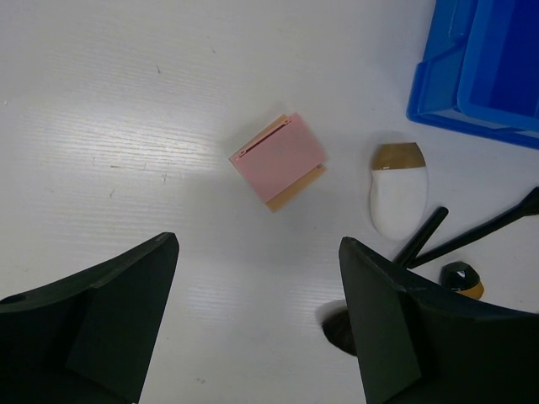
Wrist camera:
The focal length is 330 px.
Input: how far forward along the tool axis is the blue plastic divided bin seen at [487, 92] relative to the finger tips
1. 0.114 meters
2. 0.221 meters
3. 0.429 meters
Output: 2.
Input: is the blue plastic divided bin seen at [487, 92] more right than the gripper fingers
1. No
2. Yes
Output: 2.
